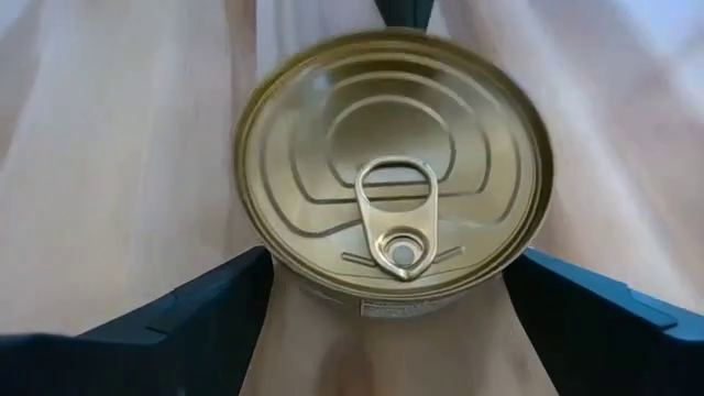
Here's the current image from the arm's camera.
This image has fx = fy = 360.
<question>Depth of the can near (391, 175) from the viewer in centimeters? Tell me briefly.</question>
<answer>Measured from the camera, the can near (391, 175) is 9.0 cm away.</answer>
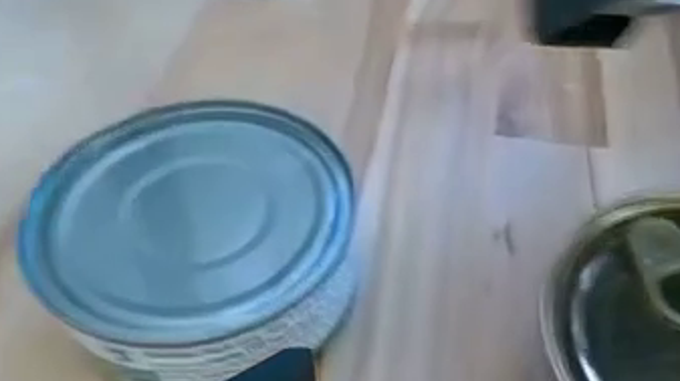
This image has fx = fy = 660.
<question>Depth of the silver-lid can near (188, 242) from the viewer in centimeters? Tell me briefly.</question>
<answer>Measured from the camera, the silver-lid can near (188, 242) is 17.7 cm away.</answer>
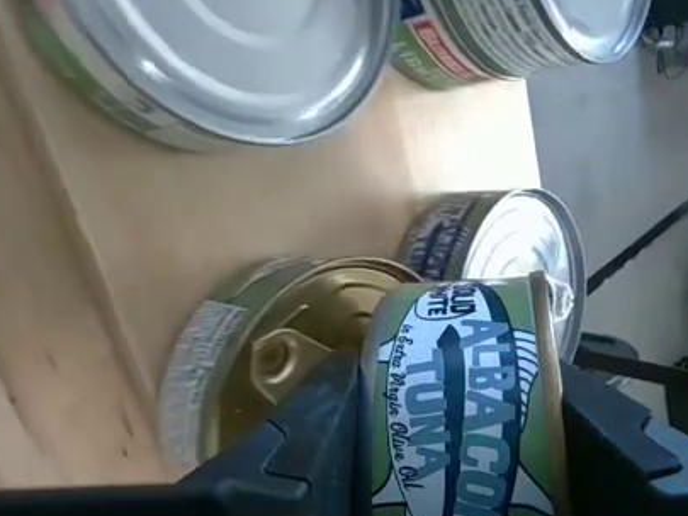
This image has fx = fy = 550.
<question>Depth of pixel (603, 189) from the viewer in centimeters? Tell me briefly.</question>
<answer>Measured from the camera, pixel (603, 189) is 222.8 cm away.</answer>
